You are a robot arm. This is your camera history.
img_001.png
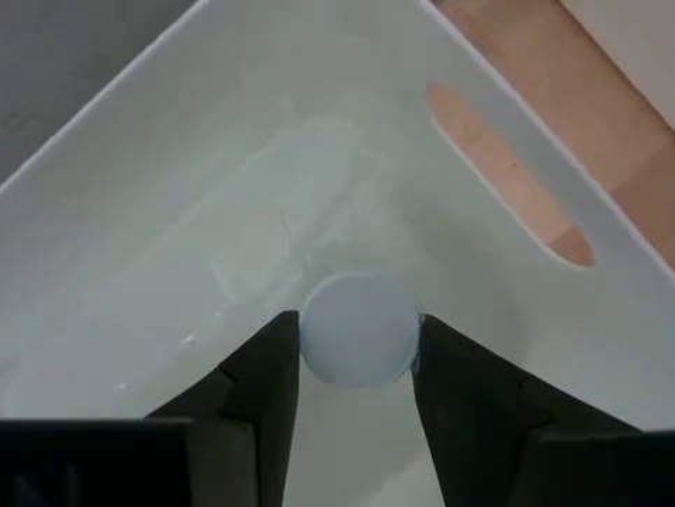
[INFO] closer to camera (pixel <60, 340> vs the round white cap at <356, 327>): round white cap at <356, 327>
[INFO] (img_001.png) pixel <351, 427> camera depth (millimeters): 168
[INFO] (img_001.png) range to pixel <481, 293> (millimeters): 169
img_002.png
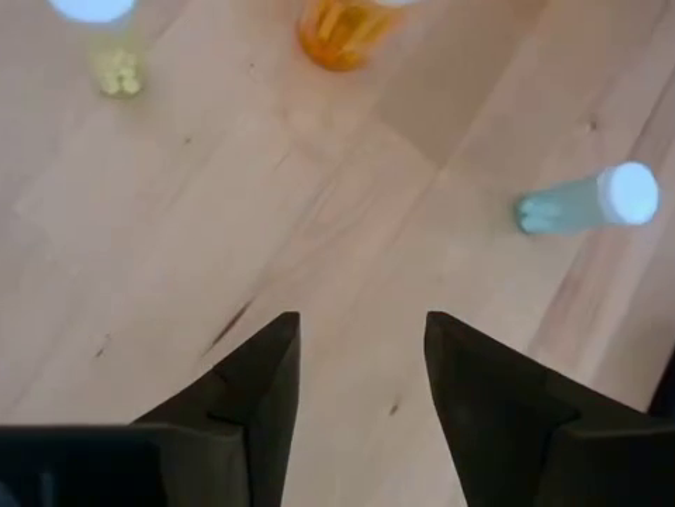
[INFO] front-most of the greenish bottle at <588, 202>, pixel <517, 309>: greenish bottle at <588, 202>
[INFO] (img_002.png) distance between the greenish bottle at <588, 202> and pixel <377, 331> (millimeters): 111
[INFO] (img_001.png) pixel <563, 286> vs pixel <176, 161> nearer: pixel <176, 161>
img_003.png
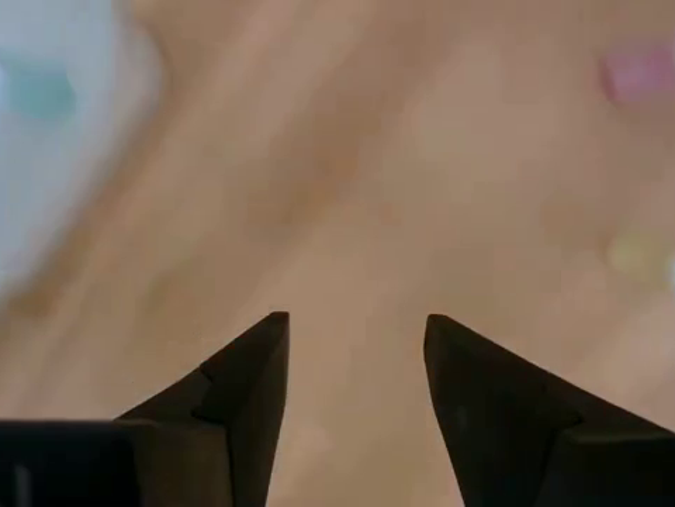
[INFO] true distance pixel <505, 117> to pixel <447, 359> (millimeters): 207
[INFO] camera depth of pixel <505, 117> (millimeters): 258
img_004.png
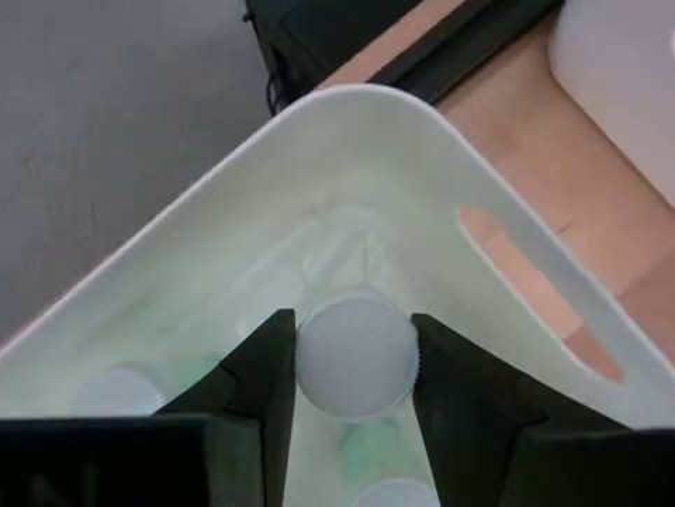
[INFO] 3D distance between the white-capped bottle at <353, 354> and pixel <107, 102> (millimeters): 1147
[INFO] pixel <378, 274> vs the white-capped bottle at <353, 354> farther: pixel <378, 274>
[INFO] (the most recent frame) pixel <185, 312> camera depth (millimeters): 169
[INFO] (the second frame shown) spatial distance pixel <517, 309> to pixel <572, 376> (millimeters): 53
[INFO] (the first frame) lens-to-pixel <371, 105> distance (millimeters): 166
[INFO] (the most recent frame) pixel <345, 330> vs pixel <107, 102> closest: pixel <345, 330>
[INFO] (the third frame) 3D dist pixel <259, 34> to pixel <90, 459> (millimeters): 247
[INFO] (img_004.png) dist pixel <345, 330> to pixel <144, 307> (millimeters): 76
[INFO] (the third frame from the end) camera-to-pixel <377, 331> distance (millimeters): 222
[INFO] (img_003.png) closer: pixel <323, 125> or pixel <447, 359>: pixel <447, 359>
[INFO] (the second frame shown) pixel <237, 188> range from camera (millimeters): 205
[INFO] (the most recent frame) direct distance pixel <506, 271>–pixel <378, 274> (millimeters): 49
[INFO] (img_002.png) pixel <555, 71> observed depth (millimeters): 268
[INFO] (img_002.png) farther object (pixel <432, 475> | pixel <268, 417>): pixel <432, 475>
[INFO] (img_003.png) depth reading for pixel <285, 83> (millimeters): 248
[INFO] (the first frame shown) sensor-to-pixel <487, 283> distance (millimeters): 169
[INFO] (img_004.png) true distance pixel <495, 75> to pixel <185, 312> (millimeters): 153
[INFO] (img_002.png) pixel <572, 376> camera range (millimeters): 259
